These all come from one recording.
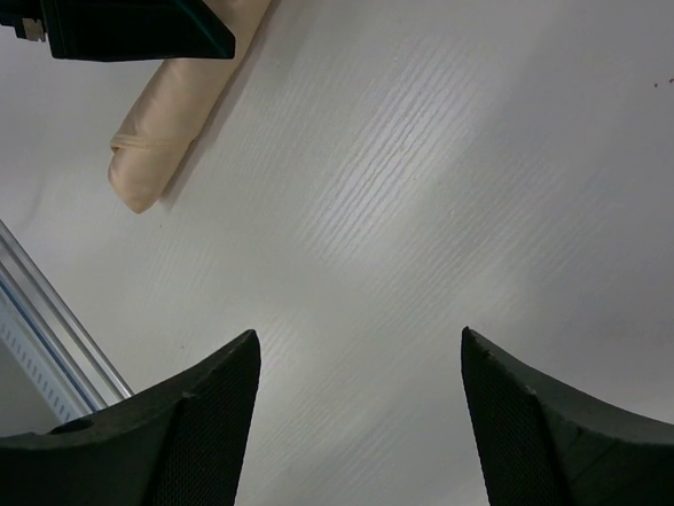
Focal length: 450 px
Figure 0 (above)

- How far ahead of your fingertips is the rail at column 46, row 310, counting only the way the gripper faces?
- 18.7 cm.
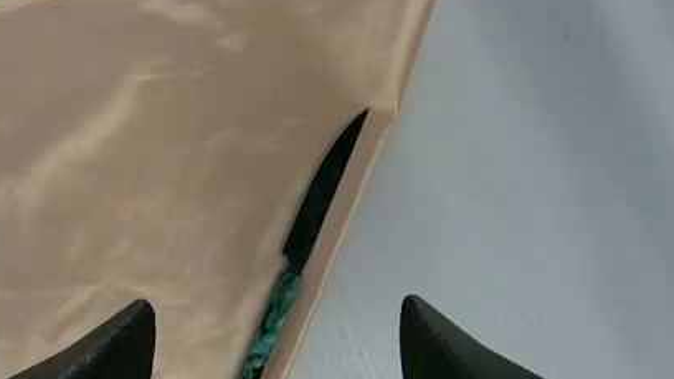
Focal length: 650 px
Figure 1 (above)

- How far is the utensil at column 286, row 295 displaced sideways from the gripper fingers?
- Right 0.7 cm.
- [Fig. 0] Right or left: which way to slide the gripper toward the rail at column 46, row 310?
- Left.
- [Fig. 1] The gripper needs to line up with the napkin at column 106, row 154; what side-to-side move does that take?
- Left 10.4 cm.
